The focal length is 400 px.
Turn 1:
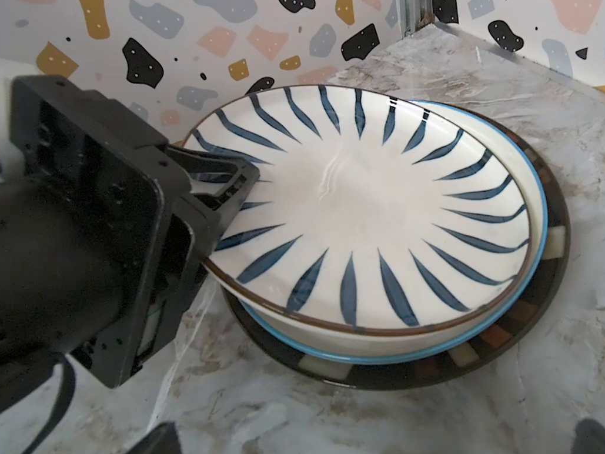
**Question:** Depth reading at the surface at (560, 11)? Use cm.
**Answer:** 33.4

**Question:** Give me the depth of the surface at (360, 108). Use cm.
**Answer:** 29.5

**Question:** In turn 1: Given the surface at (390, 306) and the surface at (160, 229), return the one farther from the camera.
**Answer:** surface at (390, 306)

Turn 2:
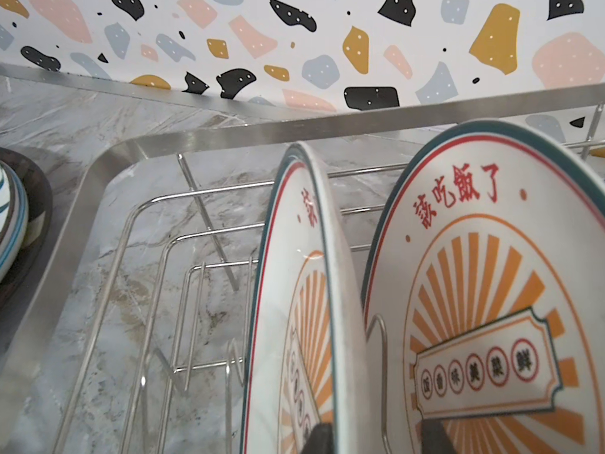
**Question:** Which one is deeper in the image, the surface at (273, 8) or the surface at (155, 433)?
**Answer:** surface at (273, 8)

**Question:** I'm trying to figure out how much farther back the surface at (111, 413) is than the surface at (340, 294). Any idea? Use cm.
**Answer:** 18.9

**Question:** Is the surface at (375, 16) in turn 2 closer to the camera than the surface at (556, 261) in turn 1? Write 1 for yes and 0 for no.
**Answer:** 0

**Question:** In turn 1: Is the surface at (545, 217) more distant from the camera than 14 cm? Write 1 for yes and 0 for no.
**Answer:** 1

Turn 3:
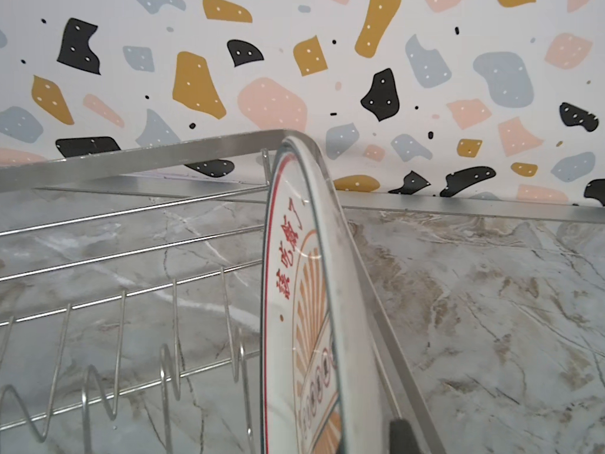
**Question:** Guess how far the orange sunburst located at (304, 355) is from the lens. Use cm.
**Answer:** 16.1

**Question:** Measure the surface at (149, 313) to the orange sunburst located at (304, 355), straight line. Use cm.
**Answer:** 17.3

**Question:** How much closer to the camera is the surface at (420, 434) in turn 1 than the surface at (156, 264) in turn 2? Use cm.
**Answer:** 12.6

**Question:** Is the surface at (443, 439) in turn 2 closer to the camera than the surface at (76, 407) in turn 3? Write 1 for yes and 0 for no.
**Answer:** 1

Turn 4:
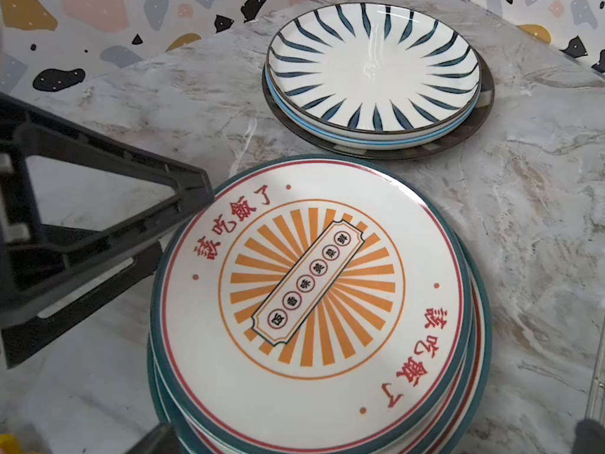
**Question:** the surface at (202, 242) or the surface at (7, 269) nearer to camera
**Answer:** surface at (7, 269)

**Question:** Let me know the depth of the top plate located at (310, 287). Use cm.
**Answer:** 24.3

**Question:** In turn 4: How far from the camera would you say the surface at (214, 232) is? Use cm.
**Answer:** 26.2

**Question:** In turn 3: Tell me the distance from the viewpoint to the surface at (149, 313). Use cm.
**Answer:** 29.9

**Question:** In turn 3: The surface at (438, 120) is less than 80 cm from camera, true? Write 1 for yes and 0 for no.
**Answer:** 1

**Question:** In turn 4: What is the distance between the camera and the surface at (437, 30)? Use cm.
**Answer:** 40.1

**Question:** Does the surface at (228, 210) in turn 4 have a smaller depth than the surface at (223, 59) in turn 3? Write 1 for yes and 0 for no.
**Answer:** 1

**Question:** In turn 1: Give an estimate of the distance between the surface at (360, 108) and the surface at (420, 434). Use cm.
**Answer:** 20.9

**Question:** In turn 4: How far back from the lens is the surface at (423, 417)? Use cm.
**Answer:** 19.2

